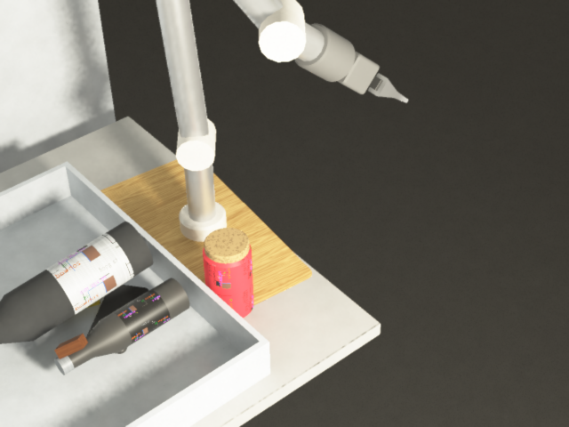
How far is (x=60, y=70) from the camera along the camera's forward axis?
2.08 m

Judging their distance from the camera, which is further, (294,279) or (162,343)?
(294,279)

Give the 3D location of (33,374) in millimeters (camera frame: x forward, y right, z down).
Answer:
(1611, -401, 257)

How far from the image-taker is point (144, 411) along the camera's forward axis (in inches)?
61.17

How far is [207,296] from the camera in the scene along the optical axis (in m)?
1.65

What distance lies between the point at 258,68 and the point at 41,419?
2.54 m

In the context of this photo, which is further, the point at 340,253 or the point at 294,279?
the point at 340,253

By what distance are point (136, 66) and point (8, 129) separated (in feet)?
6.26

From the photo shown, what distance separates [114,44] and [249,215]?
2341 millimetres

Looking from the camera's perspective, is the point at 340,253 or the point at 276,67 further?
the point at 276,67

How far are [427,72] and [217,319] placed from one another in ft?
7.95

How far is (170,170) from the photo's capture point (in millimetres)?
2006

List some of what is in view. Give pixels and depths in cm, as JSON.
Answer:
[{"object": "block", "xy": [71, 346], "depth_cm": 154.9}]

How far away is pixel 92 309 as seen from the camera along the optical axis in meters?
1.72

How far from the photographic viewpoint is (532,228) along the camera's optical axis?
125.87 inches

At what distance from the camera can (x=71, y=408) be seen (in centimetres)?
155.9

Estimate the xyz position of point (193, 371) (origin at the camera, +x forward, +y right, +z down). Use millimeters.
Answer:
(1613, -146, 252)

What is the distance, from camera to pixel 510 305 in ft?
9.66
